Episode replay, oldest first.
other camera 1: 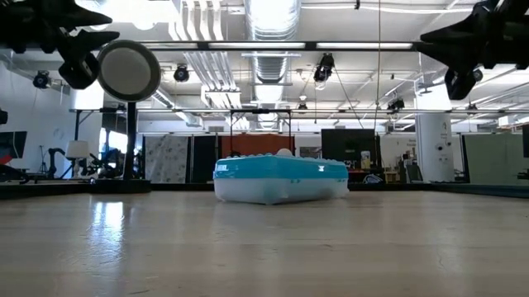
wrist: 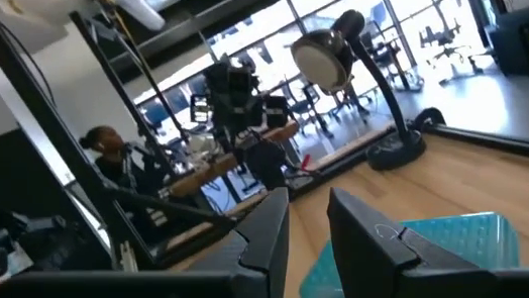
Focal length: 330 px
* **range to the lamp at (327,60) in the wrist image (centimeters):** 59
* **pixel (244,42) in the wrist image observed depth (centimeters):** 436
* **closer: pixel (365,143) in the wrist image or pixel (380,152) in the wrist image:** pixel (380,152) in the wrist image
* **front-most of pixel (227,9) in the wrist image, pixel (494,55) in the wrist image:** pixel (494,55) in the wrist image
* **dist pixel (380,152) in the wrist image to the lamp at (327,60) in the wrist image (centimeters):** 25
